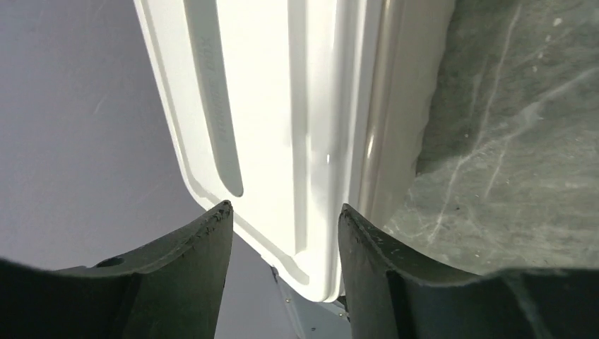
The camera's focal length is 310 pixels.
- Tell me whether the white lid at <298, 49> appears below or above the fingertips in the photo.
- The white lid at <298, 49> appears above the fingertips in the photo.
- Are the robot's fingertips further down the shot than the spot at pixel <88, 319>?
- No.
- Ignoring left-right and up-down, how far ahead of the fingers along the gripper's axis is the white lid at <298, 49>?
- Around 51 millimeters to go.
